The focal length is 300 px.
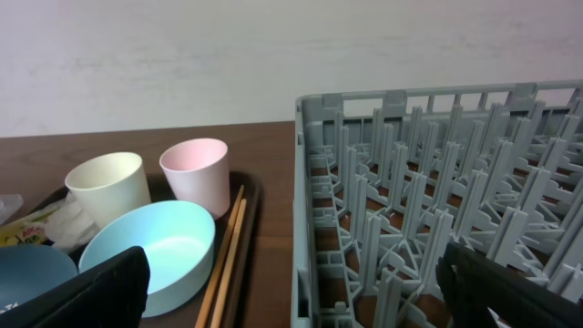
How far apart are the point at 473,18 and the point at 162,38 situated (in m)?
0.566

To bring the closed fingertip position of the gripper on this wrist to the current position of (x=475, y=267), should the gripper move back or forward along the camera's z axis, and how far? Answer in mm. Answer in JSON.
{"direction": "back", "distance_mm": 19}

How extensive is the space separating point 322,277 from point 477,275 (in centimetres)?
21.9

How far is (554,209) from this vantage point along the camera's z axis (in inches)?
12.82

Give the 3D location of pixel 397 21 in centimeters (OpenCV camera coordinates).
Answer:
(19.5, -25.3, 52.6)

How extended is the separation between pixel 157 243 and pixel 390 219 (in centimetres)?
26.6

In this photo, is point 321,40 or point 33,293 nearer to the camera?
point 33,293

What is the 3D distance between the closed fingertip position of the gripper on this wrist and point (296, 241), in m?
0.100

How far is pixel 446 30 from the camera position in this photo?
0.530 meters

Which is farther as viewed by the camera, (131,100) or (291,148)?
(131,100)

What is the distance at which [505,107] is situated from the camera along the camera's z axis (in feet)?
1.376

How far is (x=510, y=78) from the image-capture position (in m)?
0.568

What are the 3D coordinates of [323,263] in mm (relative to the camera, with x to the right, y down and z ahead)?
(34, 99, 290)

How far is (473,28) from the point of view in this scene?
0.526 meters

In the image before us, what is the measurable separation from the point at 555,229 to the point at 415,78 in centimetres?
37.0

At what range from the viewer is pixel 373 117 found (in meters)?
0.443

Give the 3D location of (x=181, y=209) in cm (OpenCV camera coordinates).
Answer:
(-12.0, 5.2, 33.2)

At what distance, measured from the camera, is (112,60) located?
576mm

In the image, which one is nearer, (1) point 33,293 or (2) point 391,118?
(1) point 33,293

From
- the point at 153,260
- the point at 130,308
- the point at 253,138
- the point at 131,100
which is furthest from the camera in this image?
the point at 131,100

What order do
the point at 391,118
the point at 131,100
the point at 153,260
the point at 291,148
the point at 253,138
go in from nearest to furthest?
1. the point at 153,260
2. the point at 391,118
3. the point at 291,148
4. the point at 253,138
5. the point at 131,100

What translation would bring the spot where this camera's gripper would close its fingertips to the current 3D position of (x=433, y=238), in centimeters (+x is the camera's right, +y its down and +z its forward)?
(11.5, 2.5, 13.8)

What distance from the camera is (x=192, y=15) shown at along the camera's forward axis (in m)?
0.532

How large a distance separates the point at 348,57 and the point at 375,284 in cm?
43.0

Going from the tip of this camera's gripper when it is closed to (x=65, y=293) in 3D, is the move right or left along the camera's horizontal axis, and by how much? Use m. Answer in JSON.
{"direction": "left", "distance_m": 0.050}

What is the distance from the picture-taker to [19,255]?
0.272m

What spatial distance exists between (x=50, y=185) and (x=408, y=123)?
0.571 m
